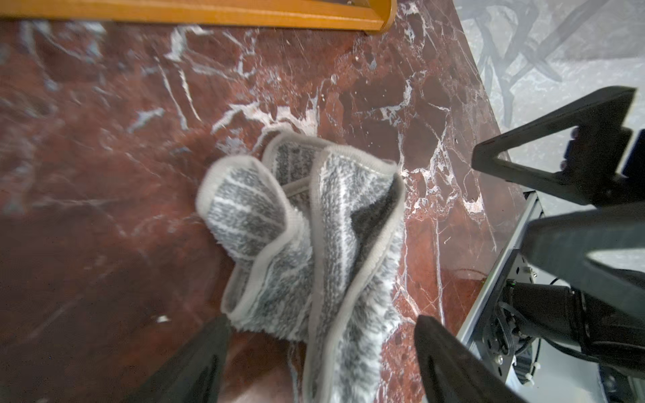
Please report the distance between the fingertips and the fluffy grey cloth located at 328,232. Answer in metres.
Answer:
0.041
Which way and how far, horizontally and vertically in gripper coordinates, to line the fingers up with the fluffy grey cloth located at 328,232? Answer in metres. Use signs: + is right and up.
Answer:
0.003, 0.022
